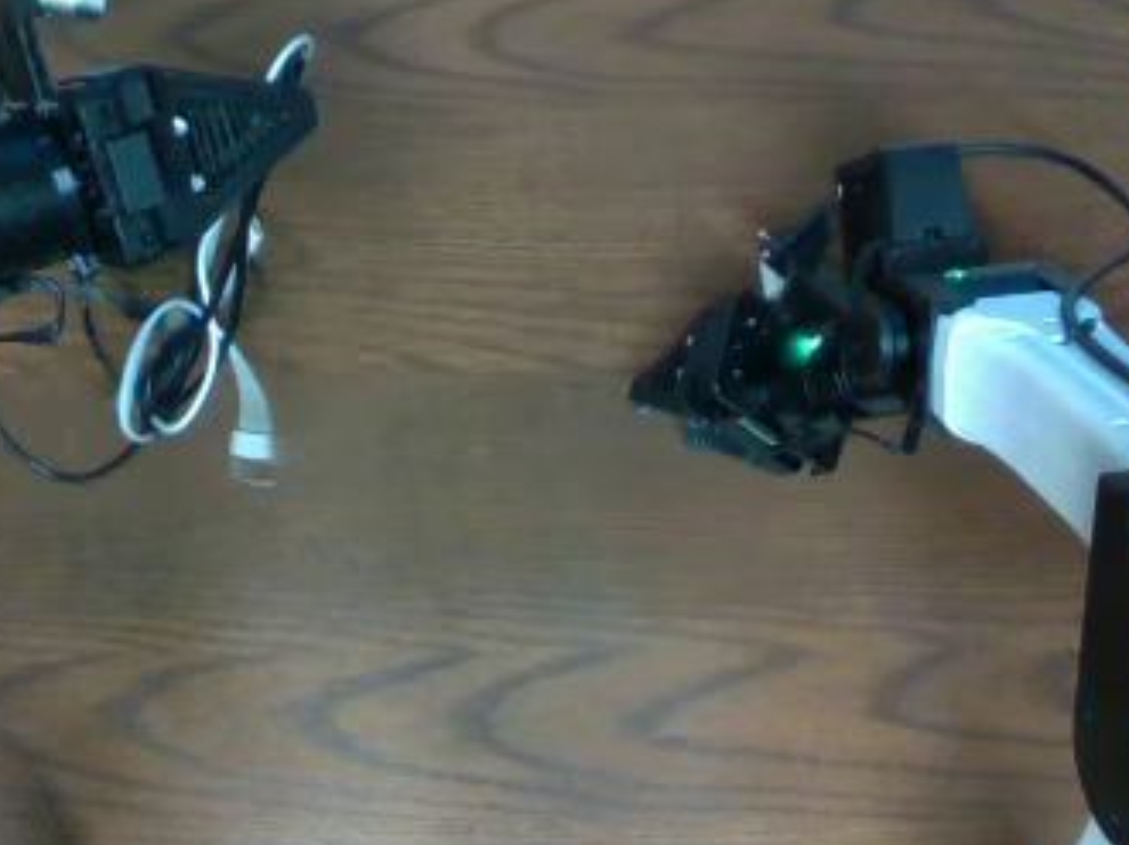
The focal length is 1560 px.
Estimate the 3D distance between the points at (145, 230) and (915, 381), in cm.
35.7
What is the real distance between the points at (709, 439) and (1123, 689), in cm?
42.8
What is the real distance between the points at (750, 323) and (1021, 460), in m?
0.24
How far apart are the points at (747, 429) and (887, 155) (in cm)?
16.6
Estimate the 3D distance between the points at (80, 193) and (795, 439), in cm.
45.2
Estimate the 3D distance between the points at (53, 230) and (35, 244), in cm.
0.8
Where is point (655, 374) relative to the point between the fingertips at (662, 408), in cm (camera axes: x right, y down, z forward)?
-0.9, -1.9, -2.5
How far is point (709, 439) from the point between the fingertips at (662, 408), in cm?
3.5
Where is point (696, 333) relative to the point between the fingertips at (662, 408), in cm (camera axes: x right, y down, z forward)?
0.9, -4.0, -5.5
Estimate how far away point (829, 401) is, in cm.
80.2
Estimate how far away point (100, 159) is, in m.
0.53
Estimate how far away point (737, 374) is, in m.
0.83
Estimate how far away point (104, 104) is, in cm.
52.9
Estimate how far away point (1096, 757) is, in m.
0.52
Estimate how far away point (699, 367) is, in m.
0.85
